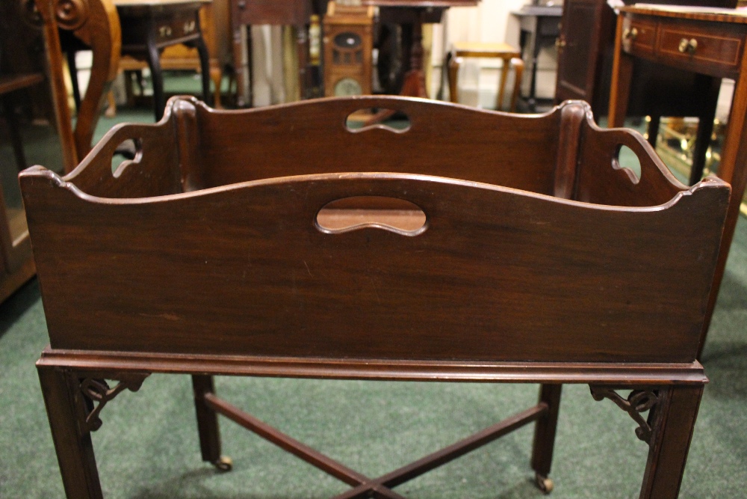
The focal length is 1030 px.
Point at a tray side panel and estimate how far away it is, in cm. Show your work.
Position in the image: (377, 273)
Edge pixels: (37, 268), (707, 278)
Apparent size = √((707 - 37)² + (278 - 268)²) = 670 px
Actual size ≈ 63.5 cm
Distance from the camera = focal length × actual size / apparent size = 1030 × 63.5 / 670 = 97.6 cm
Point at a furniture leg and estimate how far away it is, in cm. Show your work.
Position in the image: (619, 83)
Edge pixels: (616, 126), (621, 16)
Apparent size = √((621 - 616)² + (126 - 16)²) = 110 px
Actual size ≈ 20.2 cm
Distance from the camera = focal length × actual size / apparent size = 1030 × 20.2 / 110 = 189.1 cm
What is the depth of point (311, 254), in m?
0.973
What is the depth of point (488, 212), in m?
0.955
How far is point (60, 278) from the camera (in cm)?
98.4
